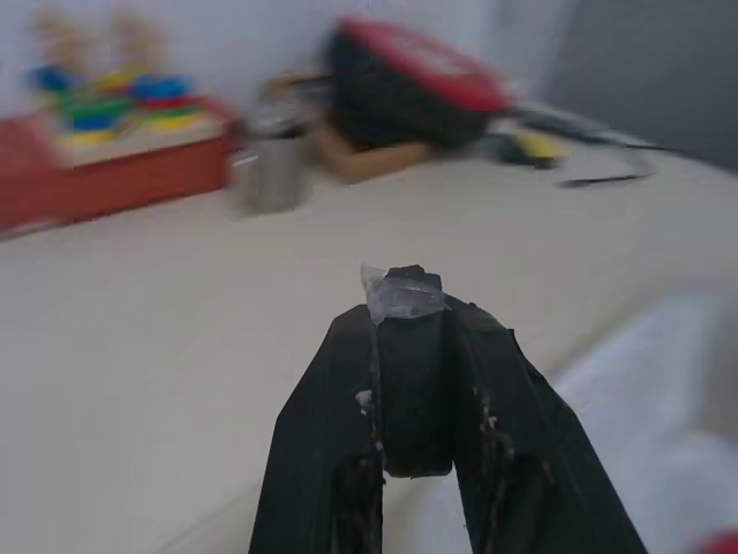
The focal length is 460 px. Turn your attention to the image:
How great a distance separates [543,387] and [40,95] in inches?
20.24

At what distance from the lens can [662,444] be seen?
0.251 metres

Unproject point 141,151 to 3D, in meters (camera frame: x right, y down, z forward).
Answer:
(-0.194, -0.109, 0.386)

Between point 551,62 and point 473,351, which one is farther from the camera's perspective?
point 551,62

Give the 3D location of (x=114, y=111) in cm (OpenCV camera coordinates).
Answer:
(-22.4, -14.8, 39.7)

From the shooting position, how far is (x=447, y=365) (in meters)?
0.079

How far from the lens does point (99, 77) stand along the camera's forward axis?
435 millimetres

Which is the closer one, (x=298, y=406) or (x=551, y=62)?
(x=298, y=406)

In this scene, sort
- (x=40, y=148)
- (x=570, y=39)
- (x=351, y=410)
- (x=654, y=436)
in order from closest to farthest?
(x=351, y=410), (x=654, y=436), (x=40, y=148), (x=570, y=39)

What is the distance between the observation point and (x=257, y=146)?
394mm

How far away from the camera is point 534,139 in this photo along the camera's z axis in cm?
60.7

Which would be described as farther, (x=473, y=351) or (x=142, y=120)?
(x=142, y=120)

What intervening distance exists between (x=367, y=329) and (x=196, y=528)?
182mm

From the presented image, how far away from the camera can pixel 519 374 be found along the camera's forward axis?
6.7 centimetres

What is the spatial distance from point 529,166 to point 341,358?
55.9cm

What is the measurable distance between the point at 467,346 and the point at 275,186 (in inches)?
14.74

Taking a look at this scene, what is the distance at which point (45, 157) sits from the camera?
363 mm

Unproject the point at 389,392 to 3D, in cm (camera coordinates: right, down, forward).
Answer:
(0.4, 2.0, 7.8)

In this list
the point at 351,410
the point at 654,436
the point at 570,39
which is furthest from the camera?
the point at 570,39

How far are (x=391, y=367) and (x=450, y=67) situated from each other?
506 mm

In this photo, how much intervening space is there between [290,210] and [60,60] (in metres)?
0.250

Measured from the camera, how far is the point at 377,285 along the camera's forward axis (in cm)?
9.3

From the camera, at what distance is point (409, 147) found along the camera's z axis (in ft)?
1.700
